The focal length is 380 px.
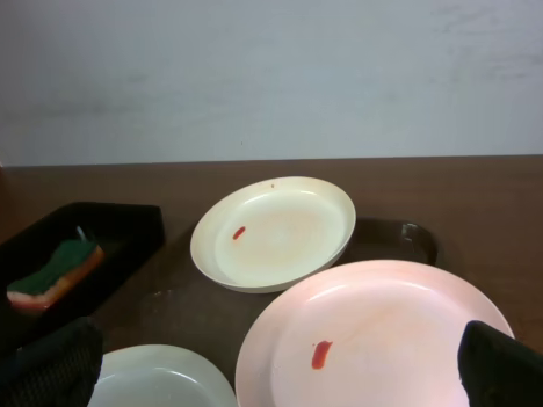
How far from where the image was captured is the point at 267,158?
0.70 metres

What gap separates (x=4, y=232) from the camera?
2.008 feet

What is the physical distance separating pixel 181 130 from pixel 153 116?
0.06 metres

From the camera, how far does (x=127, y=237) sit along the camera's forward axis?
0.52 metres

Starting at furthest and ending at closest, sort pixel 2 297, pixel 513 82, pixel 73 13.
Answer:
pixel 73 13
pixel 513 82
pixel 2 297

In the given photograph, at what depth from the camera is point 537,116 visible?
1.673ft

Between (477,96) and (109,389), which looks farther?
(477,96)

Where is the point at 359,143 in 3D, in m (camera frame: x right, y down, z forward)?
(0.146, -0.100, 0.620)

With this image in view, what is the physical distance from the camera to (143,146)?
0.79 m

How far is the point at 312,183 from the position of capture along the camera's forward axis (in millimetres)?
480

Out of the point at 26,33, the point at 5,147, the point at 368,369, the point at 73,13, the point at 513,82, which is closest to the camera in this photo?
the point at 368,369

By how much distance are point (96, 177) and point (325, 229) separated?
21.53 inches

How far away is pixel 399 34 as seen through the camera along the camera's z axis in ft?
1.71

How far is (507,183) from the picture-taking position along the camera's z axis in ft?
1.56

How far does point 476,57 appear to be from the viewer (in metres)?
0.50

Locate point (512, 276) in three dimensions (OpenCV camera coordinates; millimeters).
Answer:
(218, 66, 335)

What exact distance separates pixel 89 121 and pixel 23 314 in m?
0.51

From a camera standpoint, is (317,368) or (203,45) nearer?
(317,368)

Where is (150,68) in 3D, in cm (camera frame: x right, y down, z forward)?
(-22.2, -24.7, 69.1)

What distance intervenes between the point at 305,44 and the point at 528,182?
36.5 centimetres

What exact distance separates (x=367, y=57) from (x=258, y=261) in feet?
1.15

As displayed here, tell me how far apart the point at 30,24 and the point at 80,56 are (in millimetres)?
118
